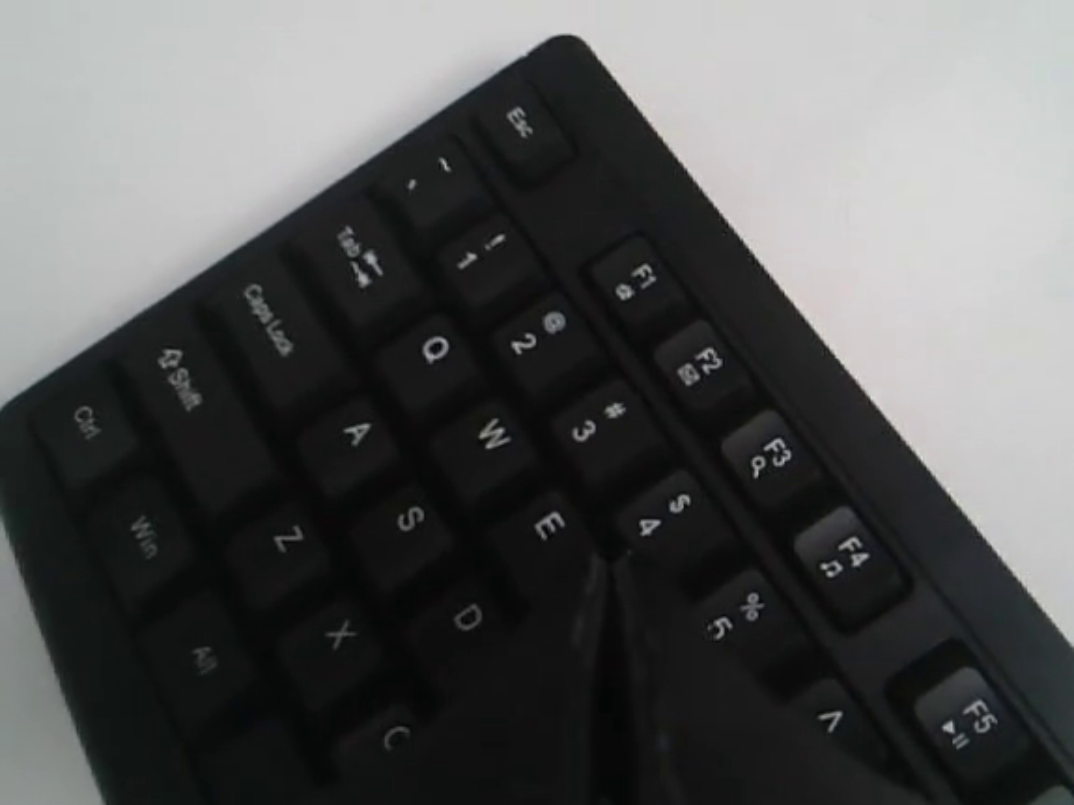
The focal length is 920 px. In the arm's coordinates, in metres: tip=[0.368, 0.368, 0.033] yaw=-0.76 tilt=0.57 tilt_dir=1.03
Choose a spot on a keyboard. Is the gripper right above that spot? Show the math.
Keyboard: at (508, 359)
Going straight down, the gripper lands at: (624, 656)
Offset right in the picture ≈ -0.021 m
Offset up in the picture ≈ 0.049 m
Picture right, in the arm's axes = (cos(yaw), sin(yaw)) = (cos(-0.76), sin(-0.76)) = (0.725, -0.689)
Picture up, in the arm's axes = (-sin(yaw), cos(yaw)) = (0.689, 0.725)
Move = offset right · picture right + offset up · picture up = -0.021 · (0.725, -0.689) + 0.049 · (0.689, 0.725) = (0.019, 0.050) m
New position = tip + move = (0.368, 0.368) + (0.019, 0.050) = (0.387, 0.418) m
Length of the move = √(0.019² + 0.050²) = 0.053 m
Lined up (within 0.02 m)? 0.053 ≥ 0.02, so no
